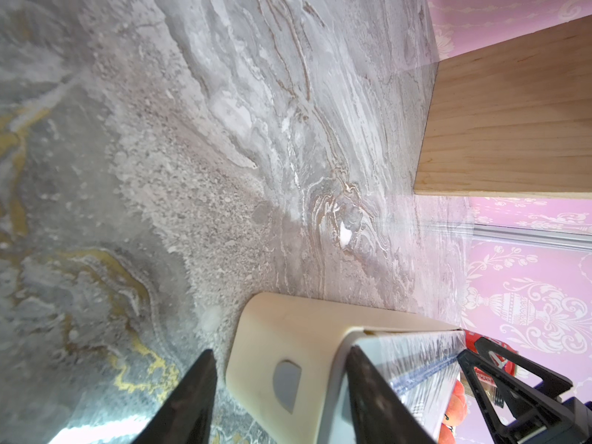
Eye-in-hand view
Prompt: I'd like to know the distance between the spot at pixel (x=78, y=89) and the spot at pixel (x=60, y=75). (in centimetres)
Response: Roughly 0.5cm.

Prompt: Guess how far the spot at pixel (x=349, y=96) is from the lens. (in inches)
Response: Around 7.8in.

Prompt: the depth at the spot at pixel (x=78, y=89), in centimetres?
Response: About 7.4cm.

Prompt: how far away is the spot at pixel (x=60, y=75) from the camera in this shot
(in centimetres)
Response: Roughly 7.1cm.

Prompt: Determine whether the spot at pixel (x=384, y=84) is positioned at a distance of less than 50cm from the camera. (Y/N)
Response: Y

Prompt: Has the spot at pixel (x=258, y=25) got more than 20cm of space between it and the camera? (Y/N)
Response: N

